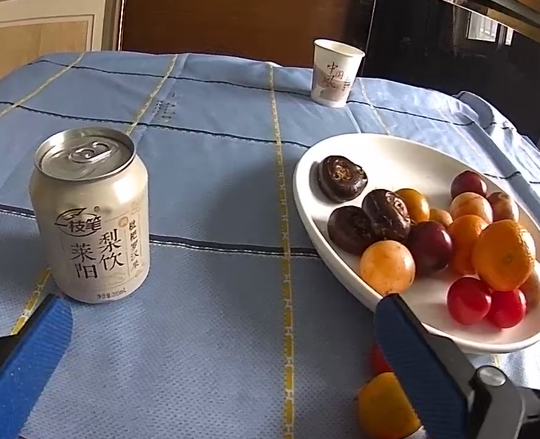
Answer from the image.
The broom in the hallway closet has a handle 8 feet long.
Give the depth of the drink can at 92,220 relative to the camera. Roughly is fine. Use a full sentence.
The drink can at 92,220 appears at a camera distance of 16cm.
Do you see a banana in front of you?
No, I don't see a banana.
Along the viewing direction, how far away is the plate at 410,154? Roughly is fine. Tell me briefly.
The plate at 410,154 lies at roughly 37cm from the camera.
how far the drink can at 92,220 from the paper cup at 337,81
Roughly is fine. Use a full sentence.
A string stretched from the drink can at 92,220 to the paper cup at 337,81 would measure 41cm.
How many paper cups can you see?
Just one.
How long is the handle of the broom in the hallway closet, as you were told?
8 feet.
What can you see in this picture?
I see a table with a blue cloth, holding a canned drink, a paper cup and a white dish of mixed fruit, with some more fruit near my gripper.
